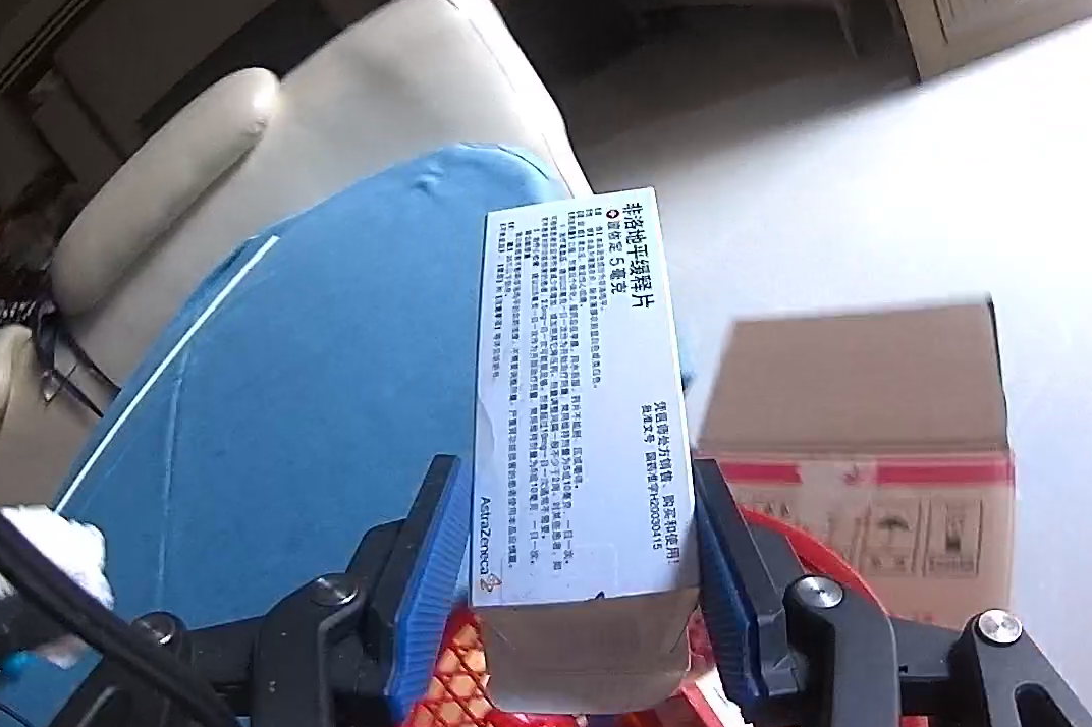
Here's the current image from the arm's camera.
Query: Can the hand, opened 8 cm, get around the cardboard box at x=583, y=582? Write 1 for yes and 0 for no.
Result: 1
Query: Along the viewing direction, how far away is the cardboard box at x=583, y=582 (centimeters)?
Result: 10.0
